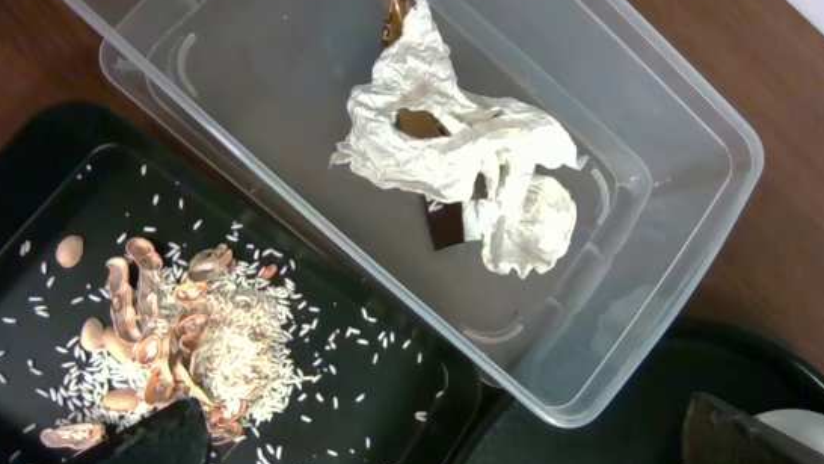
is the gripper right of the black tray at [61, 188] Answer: Yes.
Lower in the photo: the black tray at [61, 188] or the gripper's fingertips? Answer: The gripper's fingertips are lower in the photo.
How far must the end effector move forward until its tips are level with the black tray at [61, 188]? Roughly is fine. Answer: Close to 19 centimeters.
